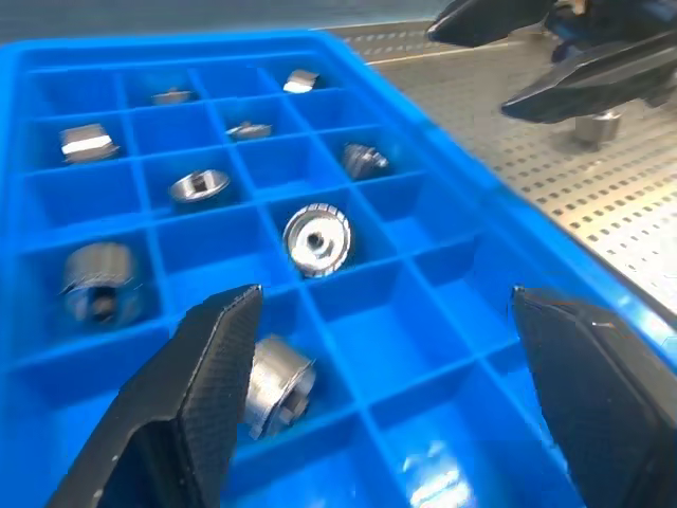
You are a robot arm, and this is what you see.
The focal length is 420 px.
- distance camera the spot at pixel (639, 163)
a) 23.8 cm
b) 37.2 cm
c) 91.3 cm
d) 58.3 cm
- b
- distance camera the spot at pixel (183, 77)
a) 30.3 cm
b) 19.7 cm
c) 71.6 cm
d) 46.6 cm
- a
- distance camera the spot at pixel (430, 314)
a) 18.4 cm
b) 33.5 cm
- a
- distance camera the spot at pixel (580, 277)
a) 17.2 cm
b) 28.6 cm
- a
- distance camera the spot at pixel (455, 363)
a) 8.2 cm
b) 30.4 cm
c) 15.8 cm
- c
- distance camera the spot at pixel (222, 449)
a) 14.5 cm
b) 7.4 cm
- b
